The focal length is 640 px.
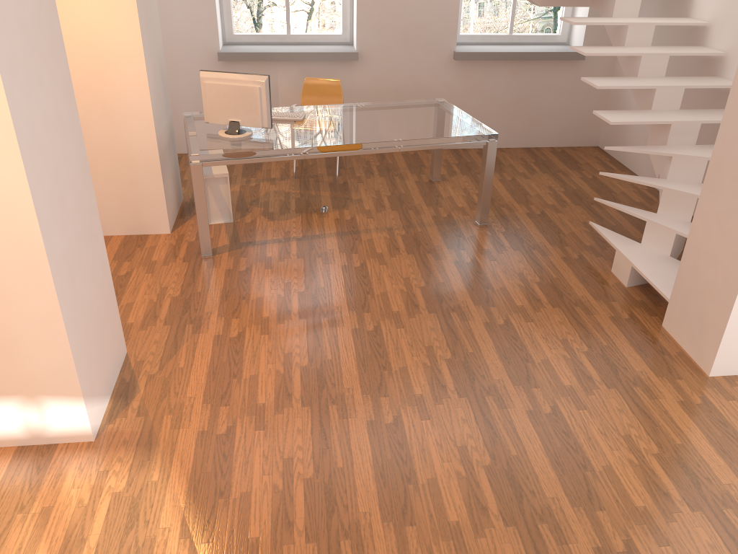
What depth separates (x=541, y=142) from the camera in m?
6.90

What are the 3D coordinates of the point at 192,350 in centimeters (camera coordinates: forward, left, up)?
(358, 99, -41)

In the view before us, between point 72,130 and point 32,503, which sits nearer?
point 32,503

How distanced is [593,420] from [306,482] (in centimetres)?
143

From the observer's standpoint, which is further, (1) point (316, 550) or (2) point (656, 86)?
(2) point (656, 86)

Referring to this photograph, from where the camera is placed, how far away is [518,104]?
6.67m

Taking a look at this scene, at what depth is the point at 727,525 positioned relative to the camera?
2602 millimetres

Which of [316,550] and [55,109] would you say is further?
[55,109]

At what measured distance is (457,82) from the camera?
6.48 metres

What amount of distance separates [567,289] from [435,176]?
2.09 meters

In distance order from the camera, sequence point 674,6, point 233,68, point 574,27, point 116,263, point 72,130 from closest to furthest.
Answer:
point 72,130 → point 116,263 → point 674,6 → point 233,68 → point 574,27

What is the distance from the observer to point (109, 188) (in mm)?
4655

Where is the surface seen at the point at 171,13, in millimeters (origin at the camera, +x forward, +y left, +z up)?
(5882, 1821, 2424)

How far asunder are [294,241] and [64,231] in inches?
88.5

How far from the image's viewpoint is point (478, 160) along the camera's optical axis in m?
6.51

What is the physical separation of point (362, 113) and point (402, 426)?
2937 millimetres

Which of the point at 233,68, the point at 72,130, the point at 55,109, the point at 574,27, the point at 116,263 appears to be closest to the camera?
the point at 55,109

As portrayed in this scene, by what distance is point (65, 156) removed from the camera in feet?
8.95

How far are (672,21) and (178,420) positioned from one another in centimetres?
476

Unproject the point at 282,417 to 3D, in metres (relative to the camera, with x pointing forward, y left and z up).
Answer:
(3.12, 0.42, -0.68)

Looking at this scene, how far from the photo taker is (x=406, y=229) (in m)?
5.04

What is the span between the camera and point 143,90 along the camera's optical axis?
14.3 ft

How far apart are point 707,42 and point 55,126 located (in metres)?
4.85
